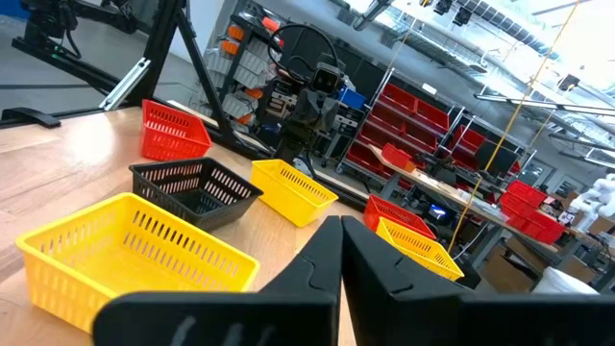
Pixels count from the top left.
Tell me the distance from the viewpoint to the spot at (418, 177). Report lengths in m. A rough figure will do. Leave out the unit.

2.6

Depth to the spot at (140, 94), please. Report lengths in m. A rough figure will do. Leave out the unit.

0.7

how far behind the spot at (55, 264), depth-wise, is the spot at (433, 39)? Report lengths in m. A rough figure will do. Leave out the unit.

4.0

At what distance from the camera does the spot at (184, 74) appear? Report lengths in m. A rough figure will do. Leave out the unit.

4.0

